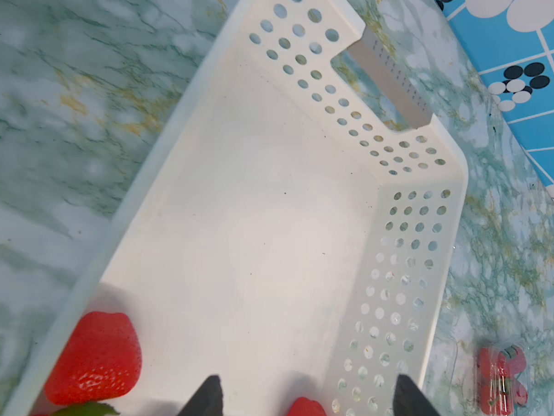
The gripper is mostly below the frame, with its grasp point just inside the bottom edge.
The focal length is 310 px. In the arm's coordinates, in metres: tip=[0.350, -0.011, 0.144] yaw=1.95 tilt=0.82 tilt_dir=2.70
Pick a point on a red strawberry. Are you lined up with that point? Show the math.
Red strawberry: pixel (96, 370)
Where the gripper would land if it went straight down: (176, 311)
Error right in the picture ≈ -0.046 m
Error up in the picture ≈ -0.016 m
Picture right, in the arm's axes = (cos(yaw), sin(yaw)) = (cos(1.95), sin(1.95)) = (-0.370, 0.929)
Picture up, in the arm's axes = (-sin(yaw), cos(yaw)) = (-0.929, -0.370)
Move = error right × picture right + error up × picture up = -0.046 × (-0.370, 0.929) + (-0.016) × (-0.929, -0.370) = (0.032, -0.037) m
Goal = tip + move = (0.350, -0.011) + (0.032, -0.037) = (0.382, -0.048) m
Distance to move = √(0.032² + (-0.037)²) = 0.049 m
Lined up (within 0.02 m)? 0.049 ≥ 0.02, so no
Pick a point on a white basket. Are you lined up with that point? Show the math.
White basket: pixel (274, 277)
Where the gripper would land if it went straight down: (176, 311)
Error right in the picture ≈ 0.075 m
Error up in the picture ≈ 0.014 m
Picture right, in the arm's axes = (cos(yaw), sin(yaw)) = (cos(1.95), sin(1.95)) = (-0.370, 0.929)
Picture up, in the arm's axes = (-sin(yaw), cos(yaw)) = (-0.929, -0.370)
Move = error right × picture right + error up × picture up = 0.075 × (-0.370, 0.929) + 0.014 × (-0.929, -0.370) = (-0.041, 0.064) m
Goal = tip + move = (0.350, -0.011) + (-0.041, 0.064) = (0.309, 0.053) m
Distance to move = √((-0.041)² + 0.064²) = 0.076 m
Lined up (within 0.02 m)? 0.076 ≥ 0.02, so no
